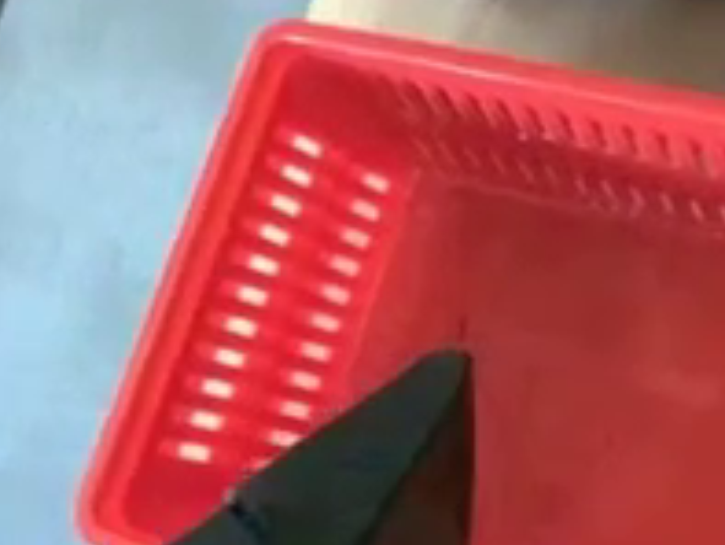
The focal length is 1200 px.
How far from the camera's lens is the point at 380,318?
1.034 ft

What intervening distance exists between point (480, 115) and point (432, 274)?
0.057 meters

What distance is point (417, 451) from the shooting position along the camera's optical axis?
3.30 inches

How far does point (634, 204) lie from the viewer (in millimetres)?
277

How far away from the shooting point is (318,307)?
30.4cm

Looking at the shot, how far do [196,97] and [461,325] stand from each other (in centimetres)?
129.0

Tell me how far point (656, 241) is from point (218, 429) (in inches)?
4.39

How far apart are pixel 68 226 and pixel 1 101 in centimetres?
23.6

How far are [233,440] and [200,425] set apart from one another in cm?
1.1

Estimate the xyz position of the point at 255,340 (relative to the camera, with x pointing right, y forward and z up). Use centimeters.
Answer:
(-2.3, 29.0, -1.6)

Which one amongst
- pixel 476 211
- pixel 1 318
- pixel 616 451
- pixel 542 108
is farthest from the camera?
pixel 1 318

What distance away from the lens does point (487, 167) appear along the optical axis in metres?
0.299

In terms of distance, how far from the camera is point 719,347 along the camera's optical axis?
0.269 m

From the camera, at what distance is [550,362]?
0.950 ft

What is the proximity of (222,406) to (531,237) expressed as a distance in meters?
0.085

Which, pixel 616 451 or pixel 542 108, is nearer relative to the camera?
pixel 542 108

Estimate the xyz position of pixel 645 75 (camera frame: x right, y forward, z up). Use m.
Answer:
(0.072, 0.295, 0.050)

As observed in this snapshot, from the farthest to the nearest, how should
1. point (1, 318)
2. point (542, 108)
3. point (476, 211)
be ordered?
1. point (1, 318)
2. point (476, 211)
3. point (542, 108)

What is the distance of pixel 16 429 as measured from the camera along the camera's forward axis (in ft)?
5.117

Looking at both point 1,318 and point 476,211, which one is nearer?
point 476,211

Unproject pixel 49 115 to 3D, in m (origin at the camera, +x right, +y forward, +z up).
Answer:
(-0.402, 1.659, 0.209)

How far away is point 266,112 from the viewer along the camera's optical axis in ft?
0.922
